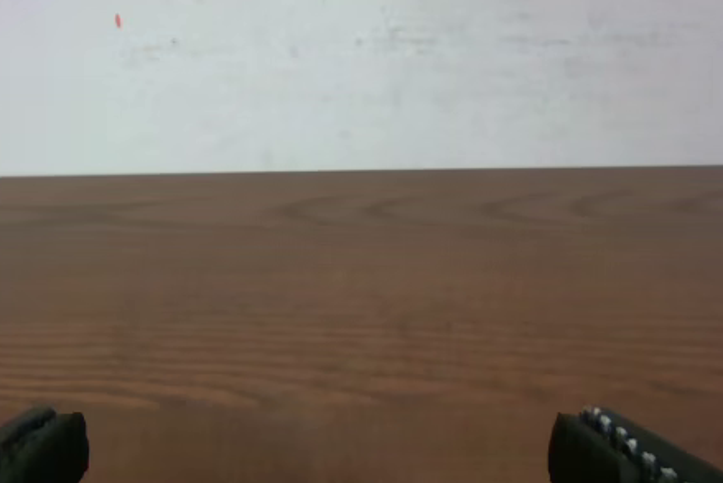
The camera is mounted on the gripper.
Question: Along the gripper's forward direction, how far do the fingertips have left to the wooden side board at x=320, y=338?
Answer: 9.3 in

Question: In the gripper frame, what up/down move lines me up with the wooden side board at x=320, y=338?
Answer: down 5.8 in

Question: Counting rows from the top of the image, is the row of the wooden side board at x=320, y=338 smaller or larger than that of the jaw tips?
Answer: smaller

